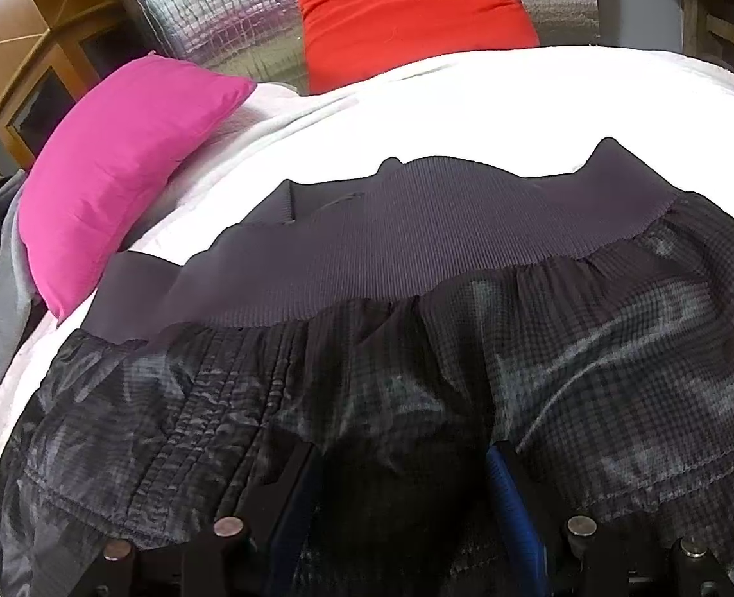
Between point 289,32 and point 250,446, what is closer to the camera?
point 250,446

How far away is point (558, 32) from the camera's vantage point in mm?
610

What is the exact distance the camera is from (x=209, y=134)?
1.328 feet

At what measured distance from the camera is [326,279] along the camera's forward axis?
174 millimetres

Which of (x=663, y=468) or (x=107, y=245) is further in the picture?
(x=107, y=245)

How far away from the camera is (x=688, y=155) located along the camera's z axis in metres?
0.21

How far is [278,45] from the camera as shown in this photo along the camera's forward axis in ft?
2.53

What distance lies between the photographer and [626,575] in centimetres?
4.5

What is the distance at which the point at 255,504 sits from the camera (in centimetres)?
7.8

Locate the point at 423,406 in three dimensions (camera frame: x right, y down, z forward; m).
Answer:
(0.017, 0.032, 0.113)

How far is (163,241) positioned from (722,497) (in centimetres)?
48.4

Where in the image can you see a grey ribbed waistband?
(407, 255)

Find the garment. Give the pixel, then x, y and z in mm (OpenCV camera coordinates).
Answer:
[618,383], at (75, 24, 98)

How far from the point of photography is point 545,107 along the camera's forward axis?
0.982 feet

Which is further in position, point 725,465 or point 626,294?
point 626,294

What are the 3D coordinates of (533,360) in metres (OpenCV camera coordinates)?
(0.050, 0.018, 0.110)

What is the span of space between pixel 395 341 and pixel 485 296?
34 mm

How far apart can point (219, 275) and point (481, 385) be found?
0.15 metres

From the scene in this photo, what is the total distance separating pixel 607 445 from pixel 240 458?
116 millimetres
